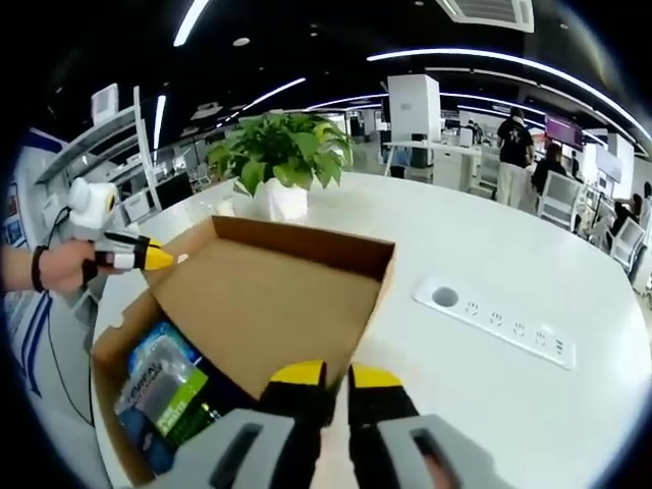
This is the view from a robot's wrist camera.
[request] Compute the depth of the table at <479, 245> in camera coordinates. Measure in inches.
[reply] 15.2
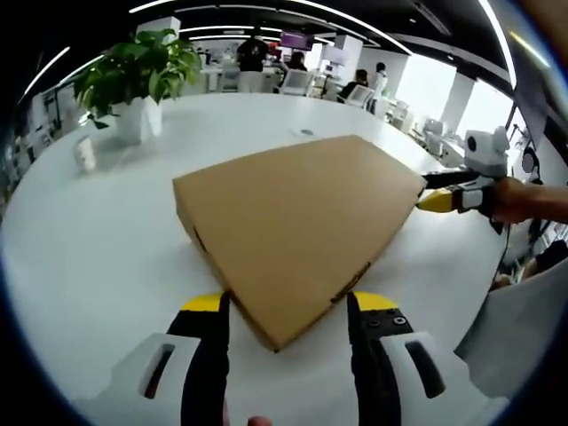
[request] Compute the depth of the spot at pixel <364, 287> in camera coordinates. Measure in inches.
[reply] 8.0
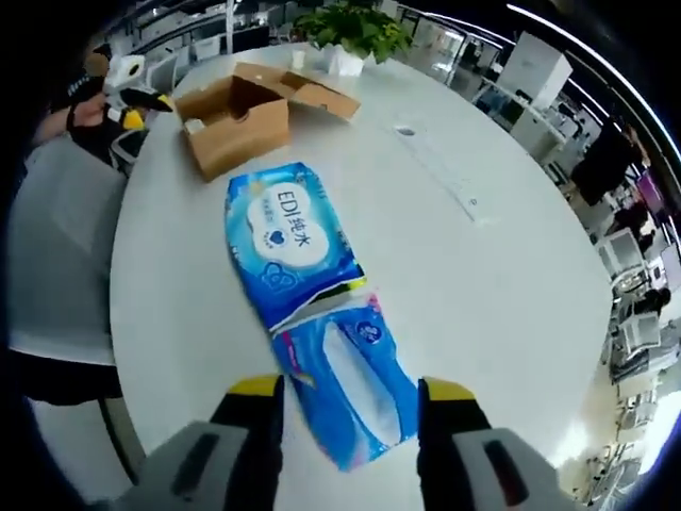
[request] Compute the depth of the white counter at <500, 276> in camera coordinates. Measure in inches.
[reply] 11.1
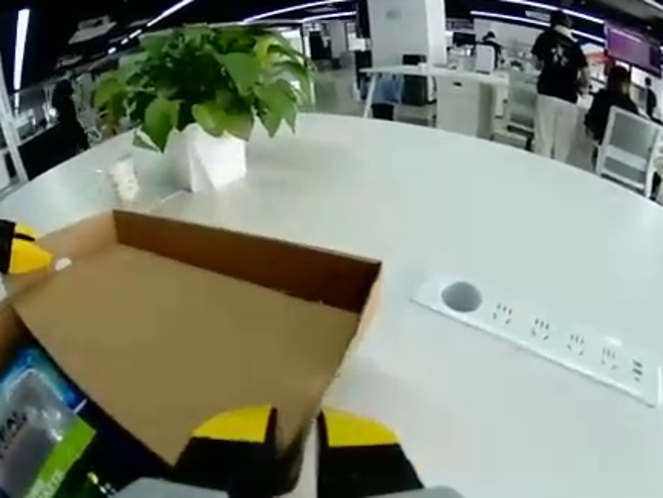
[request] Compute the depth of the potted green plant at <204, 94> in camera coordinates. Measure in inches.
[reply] 16.0
